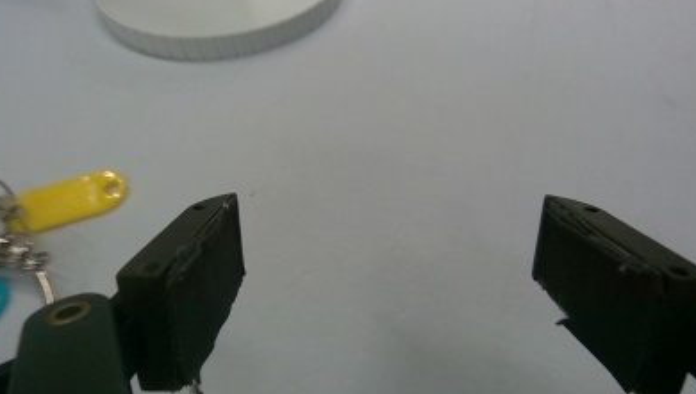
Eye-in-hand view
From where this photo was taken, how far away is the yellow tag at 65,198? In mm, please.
173 mm.
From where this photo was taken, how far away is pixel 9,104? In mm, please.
215 mm.
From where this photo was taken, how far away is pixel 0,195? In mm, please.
177 mm.
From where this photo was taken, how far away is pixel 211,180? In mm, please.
182 mm.
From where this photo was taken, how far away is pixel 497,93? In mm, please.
214 mm.
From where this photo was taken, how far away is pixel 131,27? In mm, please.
233 mm.
